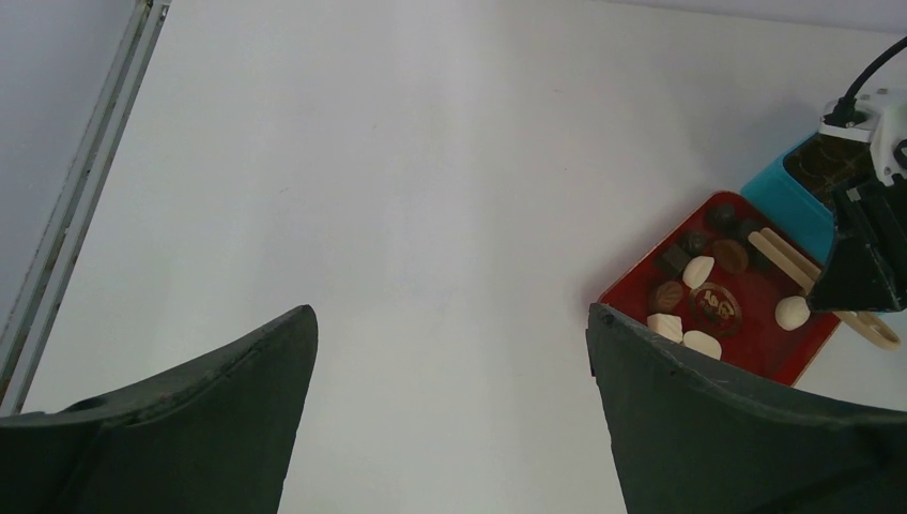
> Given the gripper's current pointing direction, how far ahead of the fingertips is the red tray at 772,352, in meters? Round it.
Around 0.12 m to go.
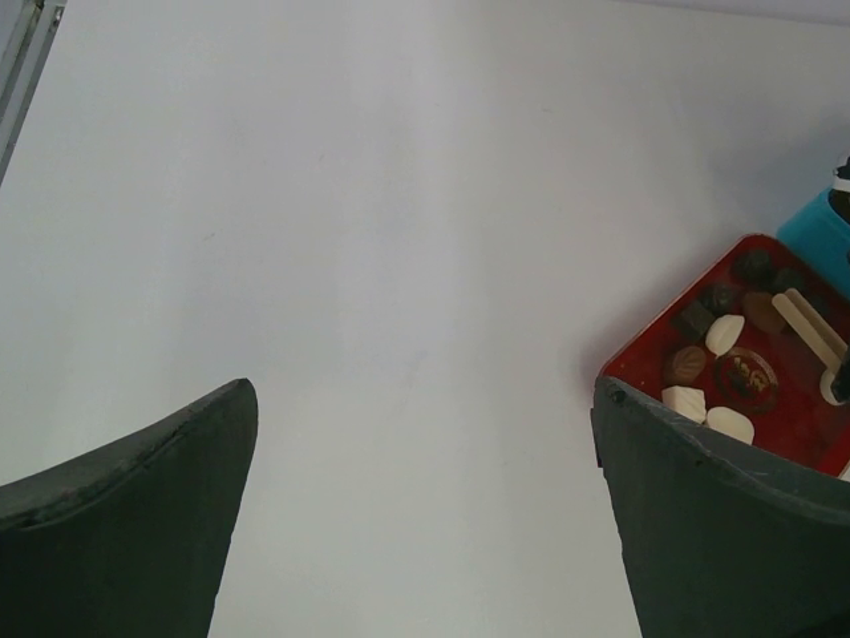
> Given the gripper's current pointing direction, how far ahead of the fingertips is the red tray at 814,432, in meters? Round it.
Around 0.13 m to go.
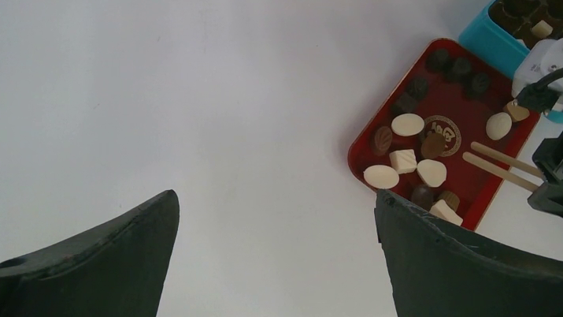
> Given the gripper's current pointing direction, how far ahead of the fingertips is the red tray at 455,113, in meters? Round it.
Around 0.24 m to go.
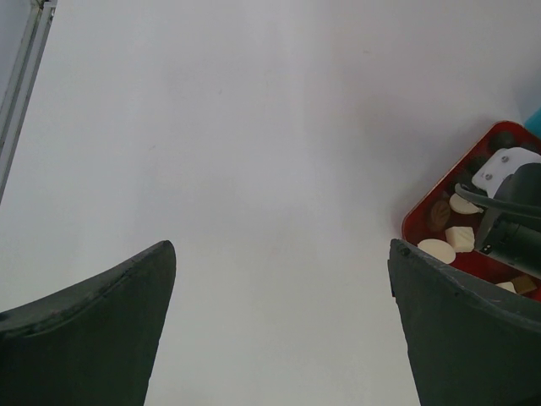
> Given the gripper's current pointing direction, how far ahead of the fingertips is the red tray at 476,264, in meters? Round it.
Around 0.12 m to go.
